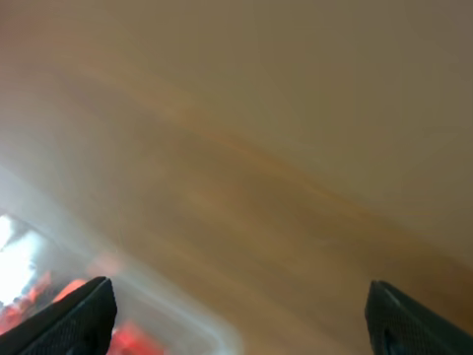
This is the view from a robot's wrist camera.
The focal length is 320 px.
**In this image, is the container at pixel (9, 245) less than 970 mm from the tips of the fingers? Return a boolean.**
True

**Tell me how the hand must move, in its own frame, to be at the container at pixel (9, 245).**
Left: 270 mm, down: 155 mm, forward: 230 mm

